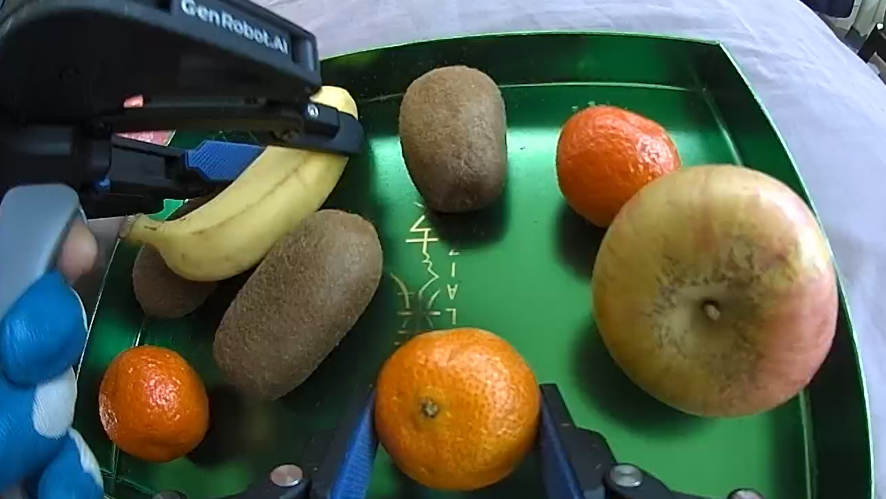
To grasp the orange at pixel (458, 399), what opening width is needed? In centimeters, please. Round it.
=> 4 centimeters
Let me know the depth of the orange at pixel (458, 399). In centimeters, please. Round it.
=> 9 centimeters
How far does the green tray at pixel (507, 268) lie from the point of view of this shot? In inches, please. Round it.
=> 6 inches
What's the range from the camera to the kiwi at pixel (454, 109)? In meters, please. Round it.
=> 0.15 meters
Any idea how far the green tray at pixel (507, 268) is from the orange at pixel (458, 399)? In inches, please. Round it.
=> 3 inches
